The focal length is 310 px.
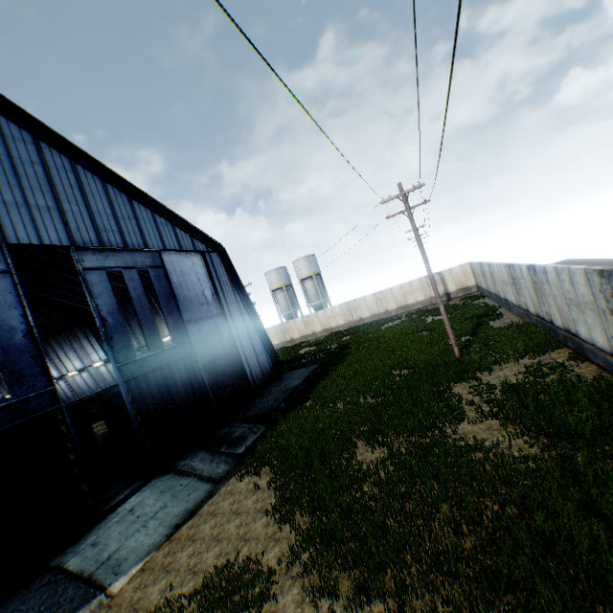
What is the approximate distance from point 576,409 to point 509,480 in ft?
10.8

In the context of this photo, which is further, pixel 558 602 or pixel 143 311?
pixel 143 311

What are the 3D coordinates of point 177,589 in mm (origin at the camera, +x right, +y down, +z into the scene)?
(-3190, 7009, 7590)

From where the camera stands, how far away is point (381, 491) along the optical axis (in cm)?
827

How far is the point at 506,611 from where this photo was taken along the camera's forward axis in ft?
15.1

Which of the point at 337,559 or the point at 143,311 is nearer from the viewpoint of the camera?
the point at 337,559

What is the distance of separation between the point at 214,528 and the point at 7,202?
1393 cm

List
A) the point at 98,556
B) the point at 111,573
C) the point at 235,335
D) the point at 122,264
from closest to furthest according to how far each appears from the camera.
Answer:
1. the point at 111,573
2. the point at 98,556
3. the point at 122,264
4. the point at 235,335

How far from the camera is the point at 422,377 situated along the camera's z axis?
14820 mm

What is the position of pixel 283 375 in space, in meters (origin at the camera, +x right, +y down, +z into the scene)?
(-1.79, 5.52, 24.34)

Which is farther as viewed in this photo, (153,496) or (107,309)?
(107,309)

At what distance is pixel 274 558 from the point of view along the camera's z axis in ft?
24.6

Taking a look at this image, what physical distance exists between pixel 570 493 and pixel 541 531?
959mm

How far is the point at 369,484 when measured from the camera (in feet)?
29.6

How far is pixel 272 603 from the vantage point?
20.8ft

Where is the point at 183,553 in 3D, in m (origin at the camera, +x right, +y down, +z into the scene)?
(-3.55, 7.11, 8.84)

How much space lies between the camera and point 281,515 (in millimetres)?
8781

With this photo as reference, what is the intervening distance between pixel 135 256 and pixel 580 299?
62.9 feet

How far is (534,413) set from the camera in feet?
30.7

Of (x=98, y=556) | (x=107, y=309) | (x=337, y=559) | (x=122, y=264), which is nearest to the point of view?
(x=337, y=559)

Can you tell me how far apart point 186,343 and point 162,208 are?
27.7 ft

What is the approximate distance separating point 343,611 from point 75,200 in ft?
57.6

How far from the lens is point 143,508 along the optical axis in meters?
11.1
